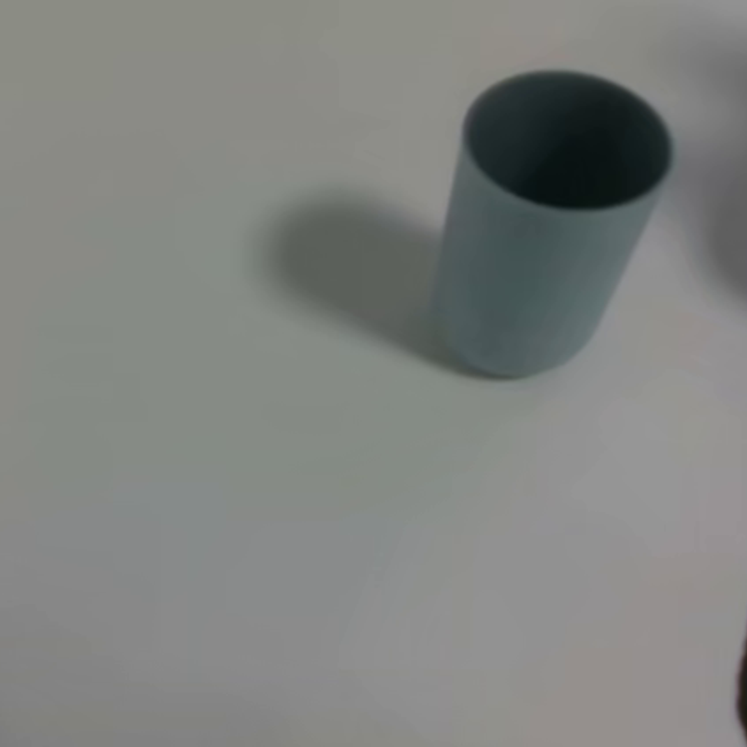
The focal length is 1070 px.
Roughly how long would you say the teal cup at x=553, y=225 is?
~0.113 meters
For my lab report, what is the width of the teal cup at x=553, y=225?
~0.063 meters
